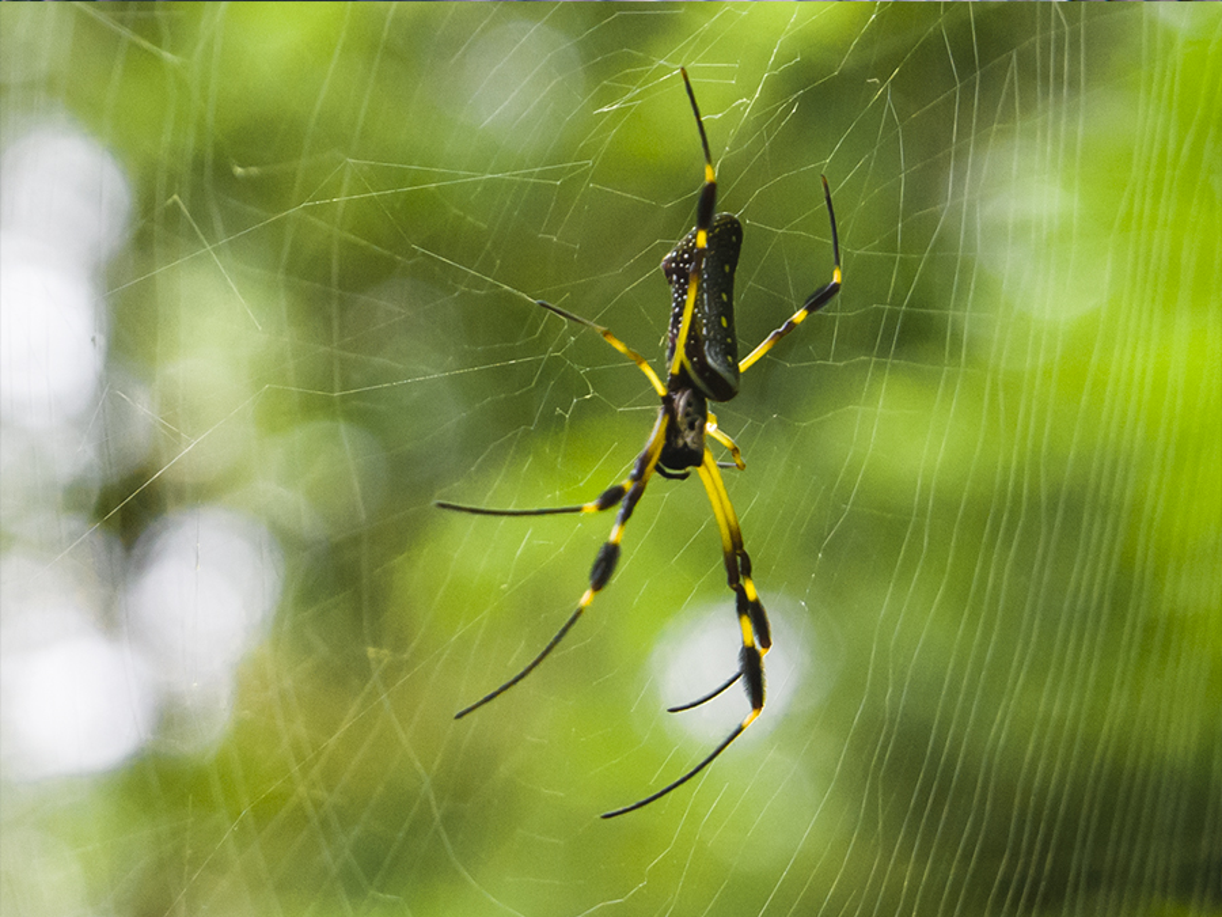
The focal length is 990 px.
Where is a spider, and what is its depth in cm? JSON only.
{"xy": [691, 432], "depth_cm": 14.0}
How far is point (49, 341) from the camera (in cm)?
12.7
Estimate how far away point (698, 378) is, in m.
0.135
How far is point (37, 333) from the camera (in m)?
0.127
